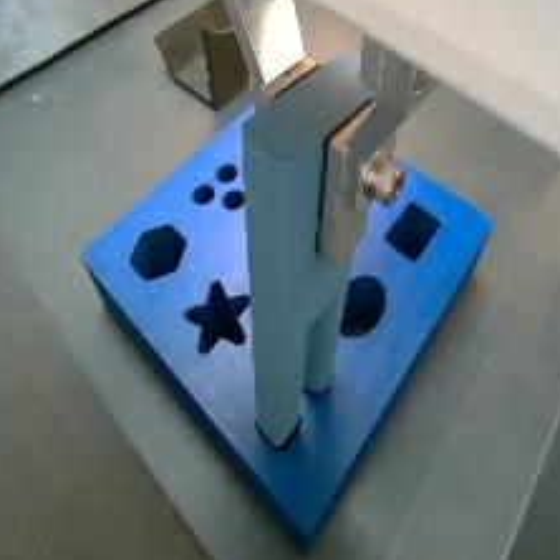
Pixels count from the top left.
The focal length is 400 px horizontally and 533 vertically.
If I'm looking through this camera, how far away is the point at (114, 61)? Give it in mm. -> Close to 533 mm.
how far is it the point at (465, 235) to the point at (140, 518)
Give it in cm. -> Roughly 26.8 cm in a straight line.
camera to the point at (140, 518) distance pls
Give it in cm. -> I'd estimate 23.2 cm.
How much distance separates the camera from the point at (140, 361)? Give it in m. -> Approximately 0.314 m.
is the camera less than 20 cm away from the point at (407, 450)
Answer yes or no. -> no
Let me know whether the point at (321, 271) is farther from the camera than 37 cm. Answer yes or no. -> no
